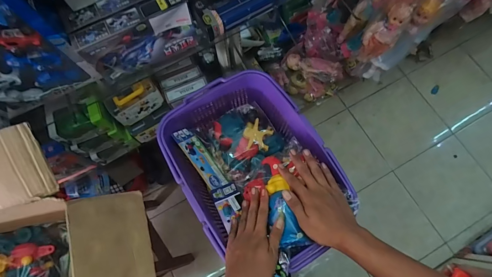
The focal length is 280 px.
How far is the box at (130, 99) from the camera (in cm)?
80.3
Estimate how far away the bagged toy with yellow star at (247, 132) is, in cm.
70.9
